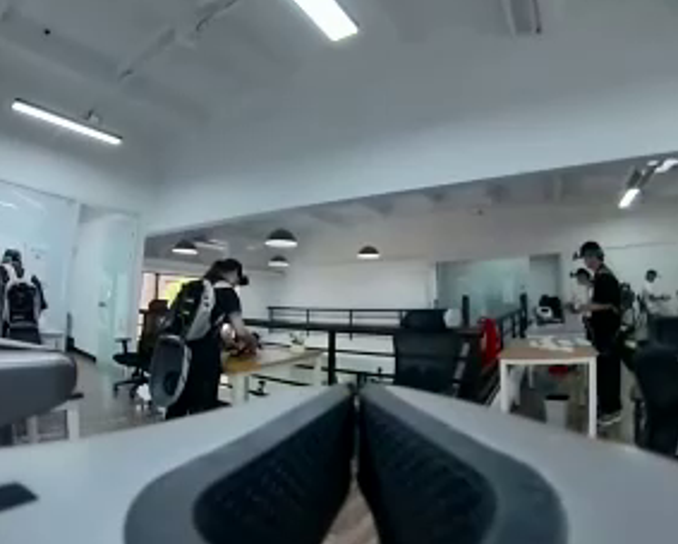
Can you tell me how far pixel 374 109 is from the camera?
3207 millimetres

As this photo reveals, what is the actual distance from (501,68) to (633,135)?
1232 millimetres

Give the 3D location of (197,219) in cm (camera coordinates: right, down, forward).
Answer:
(-178.7, -62.6, 437.5)

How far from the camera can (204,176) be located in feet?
14.481

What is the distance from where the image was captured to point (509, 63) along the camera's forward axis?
254.7cm

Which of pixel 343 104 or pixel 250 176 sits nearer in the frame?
pixel 343 104

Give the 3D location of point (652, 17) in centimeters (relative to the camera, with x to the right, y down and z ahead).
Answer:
(258.1, -197.6, 185.5)

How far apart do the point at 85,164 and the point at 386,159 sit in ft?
12.676

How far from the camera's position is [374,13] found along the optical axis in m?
2.613

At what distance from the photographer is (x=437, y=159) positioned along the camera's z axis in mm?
2864

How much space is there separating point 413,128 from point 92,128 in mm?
3238

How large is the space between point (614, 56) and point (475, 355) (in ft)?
8.717

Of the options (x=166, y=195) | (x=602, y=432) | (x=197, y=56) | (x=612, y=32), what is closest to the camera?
(x=612, y=32)

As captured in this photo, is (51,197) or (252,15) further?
(51,197)

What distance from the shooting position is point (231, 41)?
3075mm

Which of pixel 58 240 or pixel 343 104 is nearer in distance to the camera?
pixel 343 104

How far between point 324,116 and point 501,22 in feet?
6.494

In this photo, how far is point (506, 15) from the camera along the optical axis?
228.0 cm

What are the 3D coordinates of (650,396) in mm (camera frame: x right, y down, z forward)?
(1463, 663, 1380)

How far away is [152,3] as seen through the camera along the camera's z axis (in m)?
2.532

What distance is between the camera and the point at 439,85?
113.23 inches

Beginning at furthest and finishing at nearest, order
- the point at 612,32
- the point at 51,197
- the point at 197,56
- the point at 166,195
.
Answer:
the point at 166,195 > the point at 51,197 > the point at 197,56 > the point at 612,32

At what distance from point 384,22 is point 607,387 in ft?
13.262
